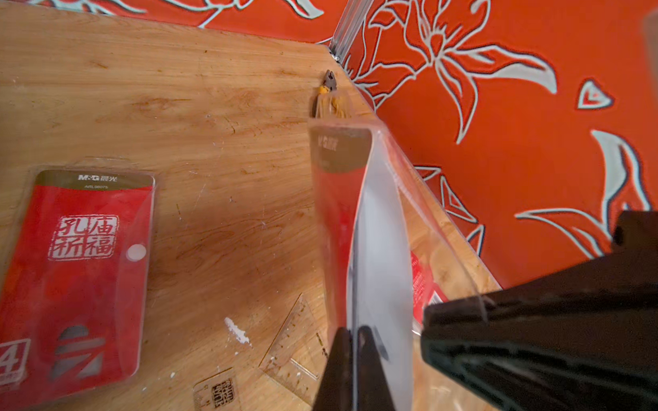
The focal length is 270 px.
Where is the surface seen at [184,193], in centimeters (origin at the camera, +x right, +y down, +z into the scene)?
(-14.7, -1.3, 29.2)

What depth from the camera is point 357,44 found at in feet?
2.02

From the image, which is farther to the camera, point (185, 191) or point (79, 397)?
point (185, 191)

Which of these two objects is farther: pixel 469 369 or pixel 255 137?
pixel 255 137

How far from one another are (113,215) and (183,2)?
33.9 centimetres

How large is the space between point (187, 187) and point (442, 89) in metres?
0.46

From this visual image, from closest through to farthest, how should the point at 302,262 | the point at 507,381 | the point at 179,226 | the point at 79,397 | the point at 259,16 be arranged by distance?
1. the point at 507,381
2. the point at 79,397
3. the point at 179,226
4. the point at 302,262
5. the point at 259,16

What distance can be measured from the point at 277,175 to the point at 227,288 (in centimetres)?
14.2

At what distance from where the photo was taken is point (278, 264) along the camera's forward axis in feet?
0.97

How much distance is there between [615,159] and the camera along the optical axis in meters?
0.34

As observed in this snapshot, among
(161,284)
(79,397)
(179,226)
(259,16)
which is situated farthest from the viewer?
(259,16)

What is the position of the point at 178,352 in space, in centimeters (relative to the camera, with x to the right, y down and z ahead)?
(-11.6, 10.7, 22.9)

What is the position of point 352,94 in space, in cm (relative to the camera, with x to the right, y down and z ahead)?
(4.9, -21.3, 53.8)

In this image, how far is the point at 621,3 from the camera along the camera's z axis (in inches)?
11.57

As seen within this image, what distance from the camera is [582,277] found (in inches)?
3.39

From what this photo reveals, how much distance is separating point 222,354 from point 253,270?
7.1 cm

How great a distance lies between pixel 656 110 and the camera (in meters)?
0.30

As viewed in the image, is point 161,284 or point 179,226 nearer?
point 161,284

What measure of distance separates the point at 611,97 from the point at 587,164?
0.09 meters

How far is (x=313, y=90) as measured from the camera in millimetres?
485

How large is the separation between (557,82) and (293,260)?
1.459 ft

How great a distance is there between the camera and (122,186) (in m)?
0.26

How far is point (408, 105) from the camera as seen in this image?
555mm
